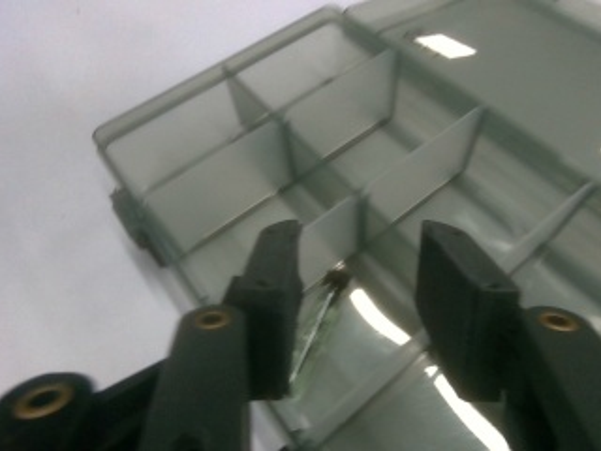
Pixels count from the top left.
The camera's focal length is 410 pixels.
How much extra depth does the spot at (201, 113) have over the spot at (579, 342)? Report lengths in centimeters.
13.7
How much extra depth does the spot at (585, 42) have over the spot at (104, 136)? Report lengths in centimeters.
5.3
How much extra depth does the spot at (511, 113) have over the spot at (280, 158)? Report lengths in centimeters.
2.9
Can you tell if the spot at (515, 149) is more than 40cm away from the camera?
No.
